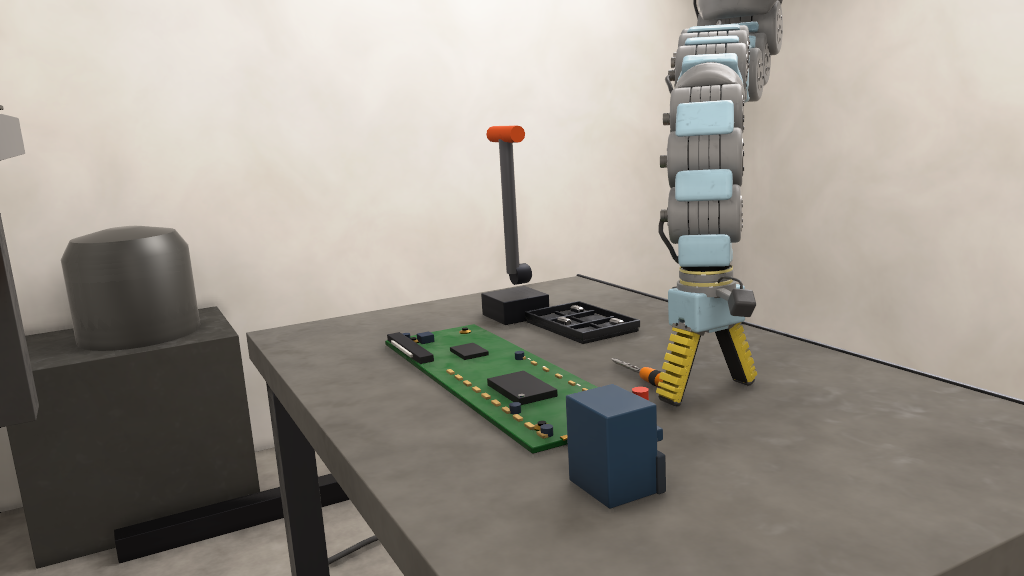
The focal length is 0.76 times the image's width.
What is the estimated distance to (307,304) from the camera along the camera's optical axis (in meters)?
2.818

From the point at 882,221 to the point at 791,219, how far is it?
1.458 feet

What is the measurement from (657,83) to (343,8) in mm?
1371

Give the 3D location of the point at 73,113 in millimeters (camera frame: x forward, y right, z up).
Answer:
(2385, -1328, 528)

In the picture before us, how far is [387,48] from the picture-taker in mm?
2797

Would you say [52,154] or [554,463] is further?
[52,154]

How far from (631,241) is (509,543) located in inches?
112.16

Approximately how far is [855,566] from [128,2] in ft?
8.341

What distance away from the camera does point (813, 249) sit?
3.285m

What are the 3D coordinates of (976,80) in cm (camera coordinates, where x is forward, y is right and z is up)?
(258.0, 152.2, 68.0)

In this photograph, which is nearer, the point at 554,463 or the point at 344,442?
the point at 554,463

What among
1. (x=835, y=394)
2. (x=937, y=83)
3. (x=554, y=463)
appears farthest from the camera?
(x=937, y=83)

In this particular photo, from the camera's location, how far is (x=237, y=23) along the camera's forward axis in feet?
8.384

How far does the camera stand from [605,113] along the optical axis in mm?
3265

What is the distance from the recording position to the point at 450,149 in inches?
117.03

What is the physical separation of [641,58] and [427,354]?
2491 millimetres

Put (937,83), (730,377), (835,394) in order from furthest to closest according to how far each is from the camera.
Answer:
(937,83) → (730,377) → (835,394)

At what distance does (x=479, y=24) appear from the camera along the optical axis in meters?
2.942

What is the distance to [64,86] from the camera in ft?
7.752

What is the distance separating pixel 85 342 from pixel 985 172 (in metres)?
2.840

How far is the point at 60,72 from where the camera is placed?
7.717 ft

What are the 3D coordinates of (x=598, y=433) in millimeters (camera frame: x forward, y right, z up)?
(709, 78, -131)

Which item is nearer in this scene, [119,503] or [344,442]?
[344,442]
